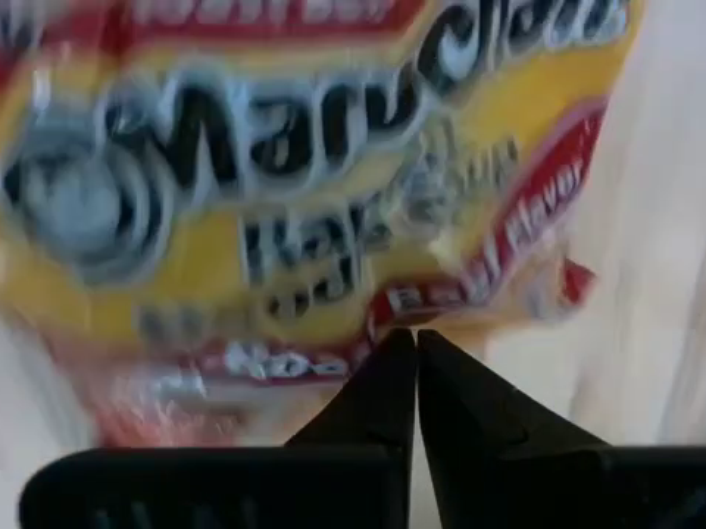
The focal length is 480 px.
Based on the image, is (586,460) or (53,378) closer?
(586,460)

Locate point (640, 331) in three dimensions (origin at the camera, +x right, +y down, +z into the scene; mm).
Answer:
(113, 26, 182)

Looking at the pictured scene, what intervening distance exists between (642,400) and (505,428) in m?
0.181

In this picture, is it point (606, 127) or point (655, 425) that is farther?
point (655, 425)

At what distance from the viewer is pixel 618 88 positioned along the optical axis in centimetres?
13.2

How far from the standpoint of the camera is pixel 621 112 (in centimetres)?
13.6

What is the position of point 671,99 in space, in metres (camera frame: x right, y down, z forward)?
(0.096, -0.050, 0.139)

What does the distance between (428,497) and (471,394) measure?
0.451ft

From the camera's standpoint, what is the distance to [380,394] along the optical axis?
7.3 cm

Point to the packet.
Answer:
[306,175]

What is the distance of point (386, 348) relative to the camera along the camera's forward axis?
9.3 cm

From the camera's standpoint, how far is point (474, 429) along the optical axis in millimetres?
64

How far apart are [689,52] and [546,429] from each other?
13.2cm

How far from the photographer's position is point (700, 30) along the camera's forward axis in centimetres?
13.2

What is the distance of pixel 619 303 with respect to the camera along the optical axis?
171mm

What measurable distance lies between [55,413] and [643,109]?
18.4 cm

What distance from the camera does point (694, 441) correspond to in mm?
234

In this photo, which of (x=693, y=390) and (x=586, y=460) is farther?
(x=693, y=390)
